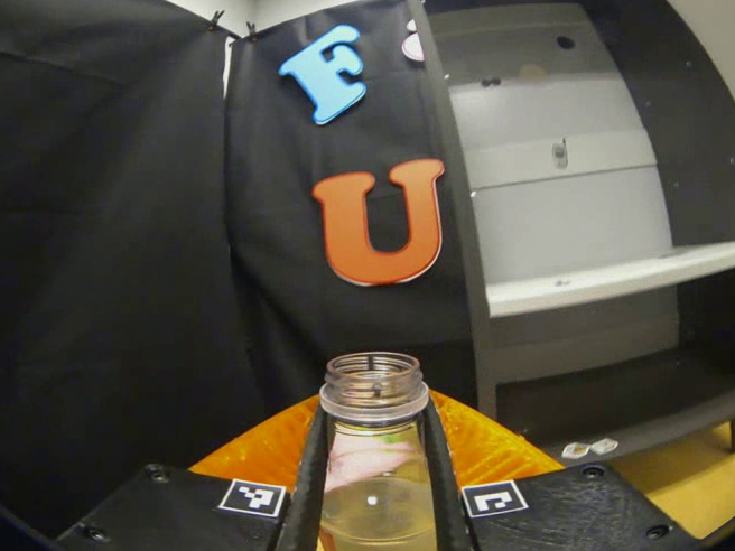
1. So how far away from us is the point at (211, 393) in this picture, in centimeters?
74.6 cm or so.
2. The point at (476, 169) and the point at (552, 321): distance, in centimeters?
28.8 cm
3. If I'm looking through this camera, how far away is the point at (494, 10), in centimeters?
Its depth is about 47.3 cm.
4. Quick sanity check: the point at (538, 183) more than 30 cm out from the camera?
yes
